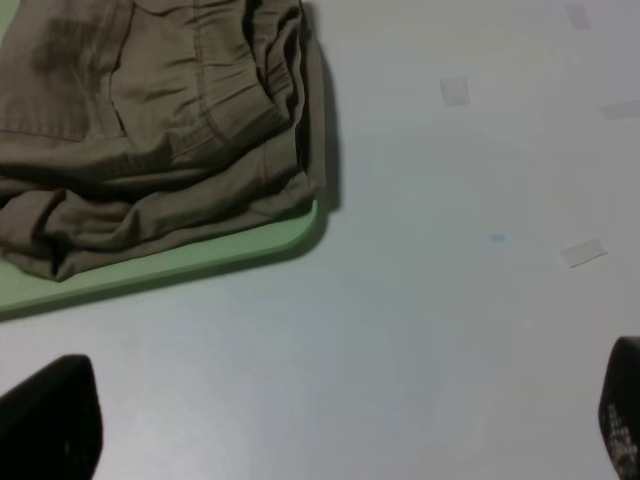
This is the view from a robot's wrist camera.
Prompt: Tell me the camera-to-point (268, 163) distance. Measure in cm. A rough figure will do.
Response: 40 cm

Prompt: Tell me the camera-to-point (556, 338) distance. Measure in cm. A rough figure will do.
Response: 37 cm

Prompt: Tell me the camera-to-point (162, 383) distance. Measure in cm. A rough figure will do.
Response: 37 cm

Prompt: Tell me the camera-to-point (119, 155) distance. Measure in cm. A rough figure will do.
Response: 39 cm

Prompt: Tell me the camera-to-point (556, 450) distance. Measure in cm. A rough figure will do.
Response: 11 cm

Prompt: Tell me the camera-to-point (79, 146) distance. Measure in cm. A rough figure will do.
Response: 40 cm

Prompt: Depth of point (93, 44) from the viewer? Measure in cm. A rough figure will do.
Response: 45 cm

